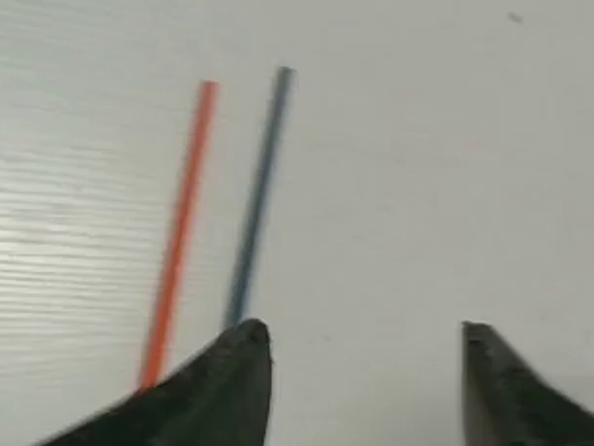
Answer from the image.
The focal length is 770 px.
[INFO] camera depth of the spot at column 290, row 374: 33cm
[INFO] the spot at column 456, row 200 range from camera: 40cm
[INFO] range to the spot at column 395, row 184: 38cm
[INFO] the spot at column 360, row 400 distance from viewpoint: 34cm
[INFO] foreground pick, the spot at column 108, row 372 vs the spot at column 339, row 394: the spot at column 108, row 372
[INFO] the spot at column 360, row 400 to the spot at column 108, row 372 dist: 11cm
